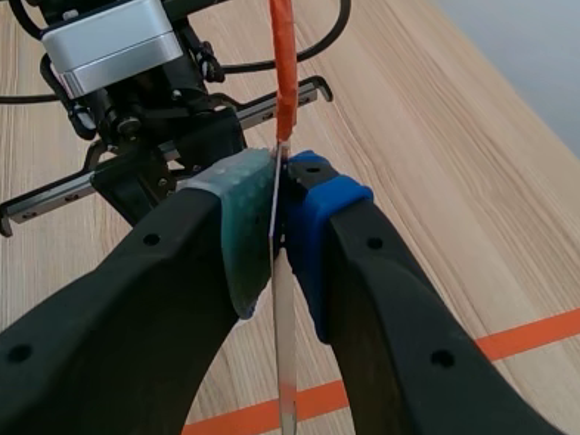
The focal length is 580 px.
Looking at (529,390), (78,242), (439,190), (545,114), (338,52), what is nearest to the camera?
(529,390)

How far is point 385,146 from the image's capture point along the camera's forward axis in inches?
22.94

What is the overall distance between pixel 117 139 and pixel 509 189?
1.302 ft

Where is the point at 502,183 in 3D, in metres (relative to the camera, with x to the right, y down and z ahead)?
(0.209, -0.033, 0.554)

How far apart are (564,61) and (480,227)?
64.5cm

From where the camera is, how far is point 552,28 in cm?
96.2

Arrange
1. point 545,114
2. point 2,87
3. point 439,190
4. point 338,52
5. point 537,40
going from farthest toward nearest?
point 545,114 > point 537,40 > point 338,52 > point 2,87 > point 439,190

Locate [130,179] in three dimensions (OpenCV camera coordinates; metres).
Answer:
(-0.078, -0.019, 0.290)

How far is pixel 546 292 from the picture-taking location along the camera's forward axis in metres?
0.473

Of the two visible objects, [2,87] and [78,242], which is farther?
[2,87]

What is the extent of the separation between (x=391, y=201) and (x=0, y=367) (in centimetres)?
48.7

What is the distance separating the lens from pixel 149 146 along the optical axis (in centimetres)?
29.1

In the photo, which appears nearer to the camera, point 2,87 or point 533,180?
point 533,180

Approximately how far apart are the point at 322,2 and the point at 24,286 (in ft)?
1.712

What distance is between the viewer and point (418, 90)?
0.646m

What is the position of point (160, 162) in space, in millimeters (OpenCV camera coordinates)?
(-65, -28, 293)

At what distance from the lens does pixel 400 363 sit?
0.217 ft

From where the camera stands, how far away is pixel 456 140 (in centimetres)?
59.3

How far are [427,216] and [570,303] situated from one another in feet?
0.461

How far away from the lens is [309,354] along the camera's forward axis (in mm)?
434

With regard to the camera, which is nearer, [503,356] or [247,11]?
[503,356]

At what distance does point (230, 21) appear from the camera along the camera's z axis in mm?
726

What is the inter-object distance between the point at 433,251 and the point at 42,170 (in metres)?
0.364
